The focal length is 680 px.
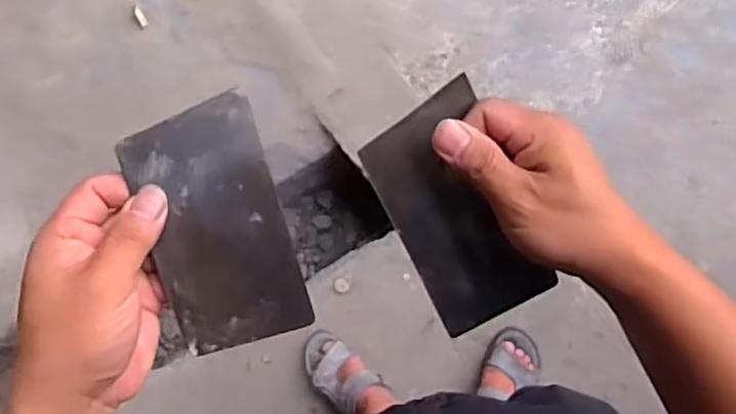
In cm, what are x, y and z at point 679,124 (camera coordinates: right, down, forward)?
(68.2, -18.1, 150.0)

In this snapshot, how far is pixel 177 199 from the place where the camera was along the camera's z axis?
1.197ft

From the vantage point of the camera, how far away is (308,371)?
138.4 cm

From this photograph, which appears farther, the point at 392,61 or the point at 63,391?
the point at 392,61

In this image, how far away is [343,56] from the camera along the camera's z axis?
1.483 metres

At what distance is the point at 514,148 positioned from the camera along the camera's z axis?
14.07 inches

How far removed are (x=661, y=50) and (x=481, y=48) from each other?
0.426 metres

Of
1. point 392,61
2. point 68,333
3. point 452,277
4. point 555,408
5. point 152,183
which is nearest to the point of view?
point 68,333

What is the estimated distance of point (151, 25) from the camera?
1555mm

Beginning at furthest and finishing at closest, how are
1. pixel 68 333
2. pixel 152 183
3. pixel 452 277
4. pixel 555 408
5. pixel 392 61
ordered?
pixel 392 61, pixel 555 408, pixel 452 277, pixel 152 183, pixel 68 333

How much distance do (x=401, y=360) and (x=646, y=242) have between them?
111.0cm

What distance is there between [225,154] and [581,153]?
18.4cm

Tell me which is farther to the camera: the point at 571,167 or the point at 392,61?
the point at 392,61

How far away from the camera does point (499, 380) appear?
132.2 centimetres

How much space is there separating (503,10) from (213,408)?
1058 millimetres

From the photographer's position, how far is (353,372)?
4.350 ft

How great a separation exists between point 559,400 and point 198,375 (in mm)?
974

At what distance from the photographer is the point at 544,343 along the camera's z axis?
4.367ft

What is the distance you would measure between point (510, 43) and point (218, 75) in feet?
2.060

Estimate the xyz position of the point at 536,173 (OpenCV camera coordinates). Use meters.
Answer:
(0.085, -0.017, 0.343)

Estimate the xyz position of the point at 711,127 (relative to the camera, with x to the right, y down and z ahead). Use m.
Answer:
(0.751, -0.173, 1.493)

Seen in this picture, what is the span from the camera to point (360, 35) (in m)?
1.476

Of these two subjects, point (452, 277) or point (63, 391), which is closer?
point (63, 391)
